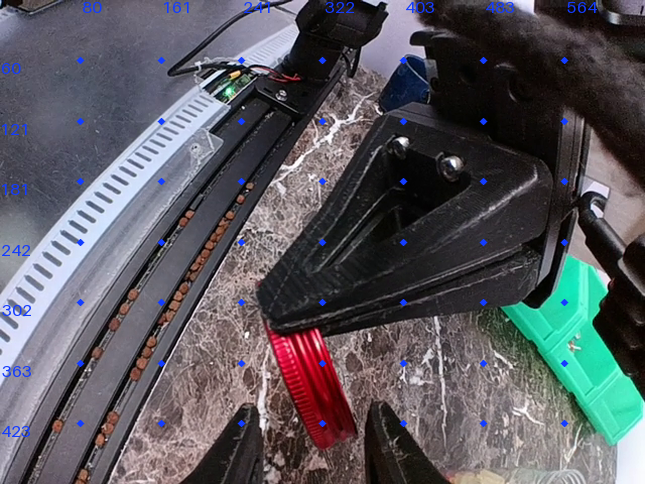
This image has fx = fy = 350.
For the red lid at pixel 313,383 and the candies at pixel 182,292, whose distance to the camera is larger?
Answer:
the candies
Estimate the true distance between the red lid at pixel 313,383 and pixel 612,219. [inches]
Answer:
4.1in
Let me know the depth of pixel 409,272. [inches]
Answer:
3.2in
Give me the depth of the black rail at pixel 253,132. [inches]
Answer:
13.9in
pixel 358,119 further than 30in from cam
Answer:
no
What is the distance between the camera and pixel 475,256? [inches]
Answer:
3.2in
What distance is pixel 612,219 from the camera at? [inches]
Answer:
3.2in
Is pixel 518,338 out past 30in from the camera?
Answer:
no
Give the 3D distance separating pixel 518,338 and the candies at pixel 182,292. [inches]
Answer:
15.0in
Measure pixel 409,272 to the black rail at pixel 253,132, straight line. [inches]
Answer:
12.3in
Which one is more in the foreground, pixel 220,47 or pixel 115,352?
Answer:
pixel 115,352
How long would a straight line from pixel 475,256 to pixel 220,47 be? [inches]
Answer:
17.5in
